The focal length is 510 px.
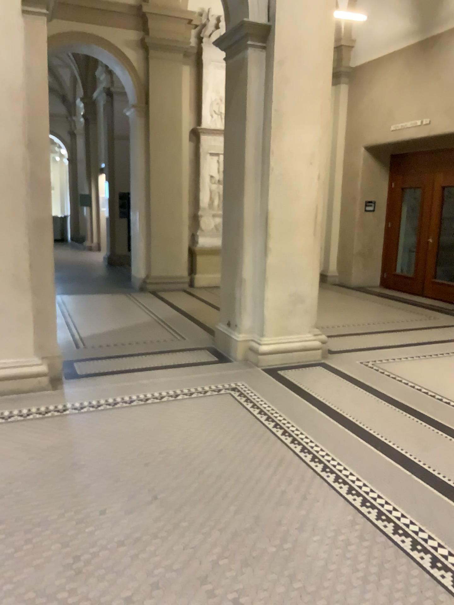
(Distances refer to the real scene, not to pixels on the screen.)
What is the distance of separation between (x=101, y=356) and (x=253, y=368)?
1.46m

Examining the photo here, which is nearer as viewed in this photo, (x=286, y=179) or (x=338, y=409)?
(x=338, y=409)

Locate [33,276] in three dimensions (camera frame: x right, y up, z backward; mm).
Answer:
(-1557, 156, -4105)

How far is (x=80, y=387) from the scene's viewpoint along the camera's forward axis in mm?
4223

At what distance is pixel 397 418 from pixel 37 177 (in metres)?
3.30

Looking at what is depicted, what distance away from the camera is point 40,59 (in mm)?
3967

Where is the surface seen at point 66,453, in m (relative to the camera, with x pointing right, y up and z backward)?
(-0.98, -0.97, -3.13)

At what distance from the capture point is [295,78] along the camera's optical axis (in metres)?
4.78

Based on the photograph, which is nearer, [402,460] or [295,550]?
[295,550]

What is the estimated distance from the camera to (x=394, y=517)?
8.35 feet

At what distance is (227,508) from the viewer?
8.51 ft

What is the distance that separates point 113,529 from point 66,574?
326 millimetres

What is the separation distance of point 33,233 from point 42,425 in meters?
1.51

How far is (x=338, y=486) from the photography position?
281cm

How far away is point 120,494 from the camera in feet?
8.89

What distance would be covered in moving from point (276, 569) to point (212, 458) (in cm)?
99

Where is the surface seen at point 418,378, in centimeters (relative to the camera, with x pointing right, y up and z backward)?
(173, -74, -457)

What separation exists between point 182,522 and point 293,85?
12.9ft

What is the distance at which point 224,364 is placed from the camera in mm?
4926

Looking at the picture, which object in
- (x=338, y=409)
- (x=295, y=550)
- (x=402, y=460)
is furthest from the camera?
(x=338, y=409)

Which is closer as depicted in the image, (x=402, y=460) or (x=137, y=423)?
(x=402, y=460)

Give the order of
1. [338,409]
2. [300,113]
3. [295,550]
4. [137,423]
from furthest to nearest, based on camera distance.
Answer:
[300,113], [338,409], [137,423], [295,550]

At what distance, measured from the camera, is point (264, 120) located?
4.68 meters
